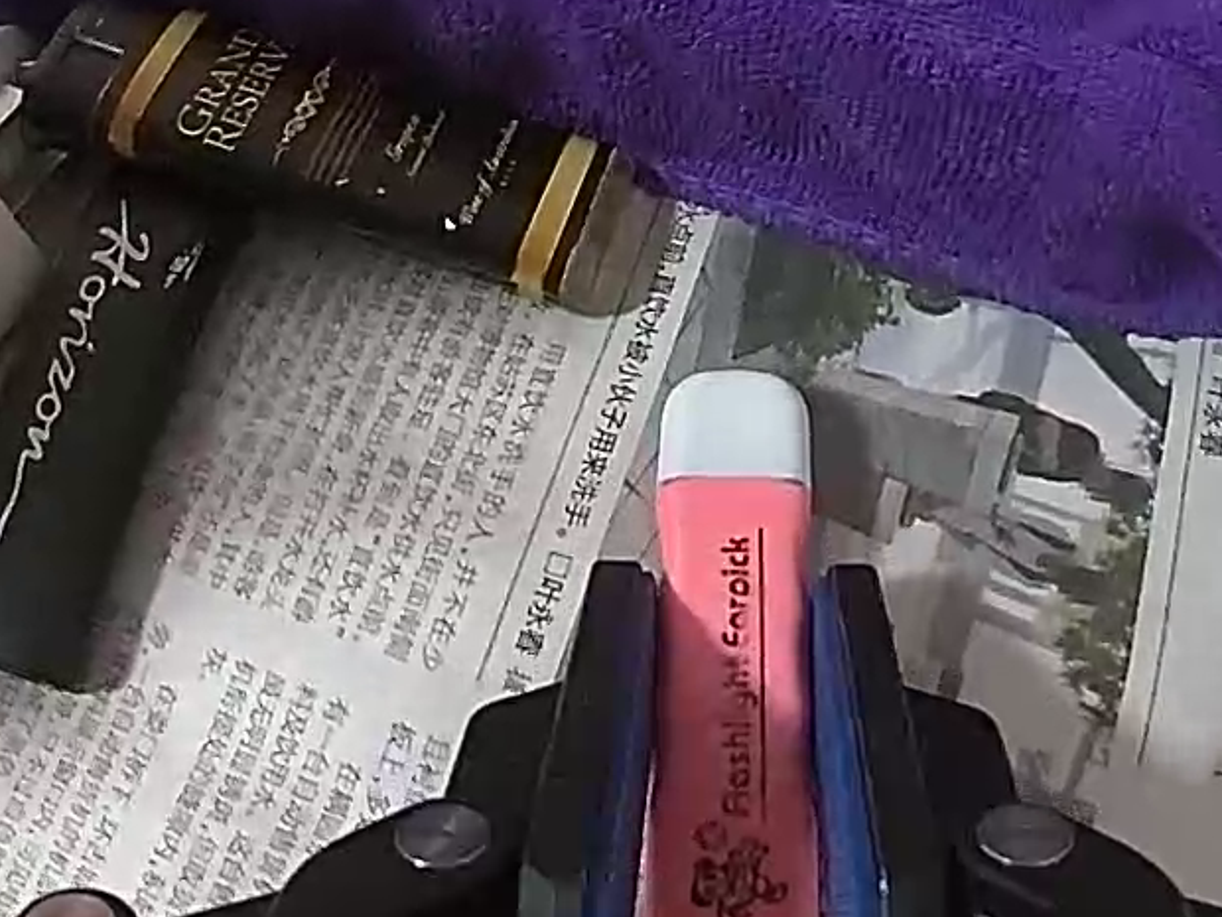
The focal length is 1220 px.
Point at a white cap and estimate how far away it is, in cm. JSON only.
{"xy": [736, 430], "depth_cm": 12.7}
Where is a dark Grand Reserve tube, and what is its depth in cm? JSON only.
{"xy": [355, 158], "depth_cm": 14.0}
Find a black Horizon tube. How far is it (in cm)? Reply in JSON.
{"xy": [79, 415], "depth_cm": 12.7}
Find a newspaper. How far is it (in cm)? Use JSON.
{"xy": [414, 533], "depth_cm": 13.1}
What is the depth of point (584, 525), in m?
0.133
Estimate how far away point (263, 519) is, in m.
0.132
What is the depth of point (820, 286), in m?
0.149
